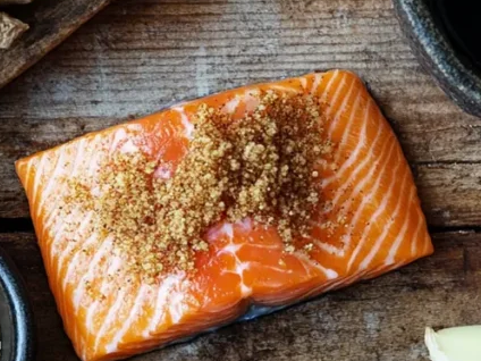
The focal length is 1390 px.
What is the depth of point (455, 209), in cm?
45.5
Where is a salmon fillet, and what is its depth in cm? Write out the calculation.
Location: (234, 252)
Endpoints: (45, 269), (411, 178)
Size in the image = sqrt((411 - 45)**2 + (269 - 178)**2) = 377 px
Actual size ~ 11.8 cm
Depth = focal length * actual size / size in the image = 1390 * 11.8 / 377 = 43.5 cm
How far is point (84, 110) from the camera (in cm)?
45.2
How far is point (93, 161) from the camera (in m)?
0.435
